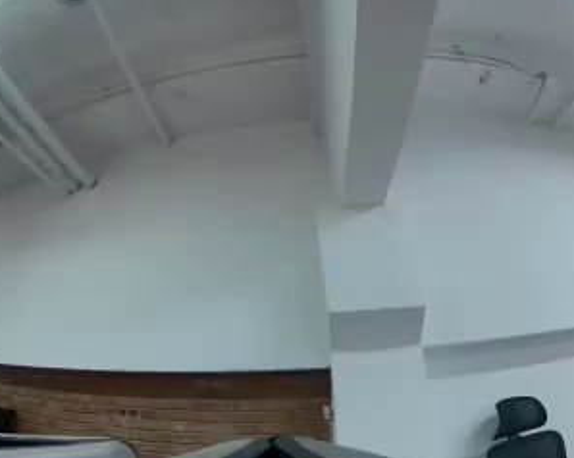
depth of pixel 268,256
In m, please.
Answer: about 1.52 meters
Judging by depth only, is pixel 185,97 nearer to the viewer than pixel 37,351?
Answer: no
Quick check: how far is pixel 12,387 from pixel 27,381 (m)?
Answer: about 0.19 meters
Pixel 12,387 — depth (m)?
Answer: about 1.36 meters
Between pixel 168,106 and pixel 143,49, which is nearer the lens?
Answer: pixel 143,49
If I'm looking through this camera, how far away is pixel 27,381 (m)?
Answer: about 1.38 meters
